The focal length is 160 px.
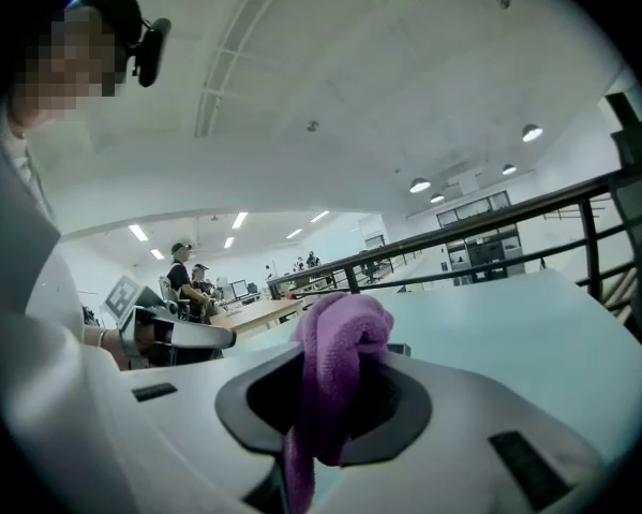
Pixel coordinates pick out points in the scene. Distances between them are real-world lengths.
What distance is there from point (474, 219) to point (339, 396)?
87.0 cm

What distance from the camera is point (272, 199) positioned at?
2.630 metres

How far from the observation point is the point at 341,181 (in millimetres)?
3516

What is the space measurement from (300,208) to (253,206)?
888mm

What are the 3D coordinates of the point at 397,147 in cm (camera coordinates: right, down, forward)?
(183.0, -267.2, 328.3)

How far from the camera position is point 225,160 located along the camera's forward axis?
2.172 meters

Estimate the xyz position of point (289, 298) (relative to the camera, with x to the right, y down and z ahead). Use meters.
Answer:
(-0.372, 0.498, 1.877)

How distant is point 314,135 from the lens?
2722mm

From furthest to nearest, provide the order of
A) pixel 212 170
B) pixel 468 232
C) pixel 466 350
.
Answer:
pixel 212 170 > pixel 468 232 > pixel 466 350

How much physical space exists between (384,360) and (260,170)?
307.3 cm

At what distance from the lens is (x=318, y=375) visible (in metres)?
0.076

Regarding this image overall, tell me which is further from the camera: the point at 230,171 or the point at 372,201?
the point at 372,201

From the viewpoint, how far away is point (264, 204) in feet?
8.321

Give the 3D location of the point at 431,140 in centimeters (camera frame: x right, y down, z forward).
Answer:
(270.1, -291.2, 300.9)

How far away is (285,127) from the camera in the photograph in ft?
7.831

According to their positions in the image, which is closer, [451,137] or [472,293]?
[472,293]

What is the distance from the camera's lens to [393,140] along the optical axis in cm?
306.8

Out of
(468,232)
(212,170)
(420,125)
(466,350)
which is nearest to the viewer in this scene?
(466,350)

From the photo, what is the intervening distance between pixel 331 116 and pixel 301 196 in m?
1.602

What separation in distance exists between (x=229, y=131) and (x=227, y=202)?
1271 mm

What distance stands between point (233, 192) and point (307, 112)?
183.0cm

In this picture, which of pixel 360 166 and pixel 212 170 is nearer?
pixel 212 170

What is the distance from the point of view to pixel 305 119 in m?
2.351
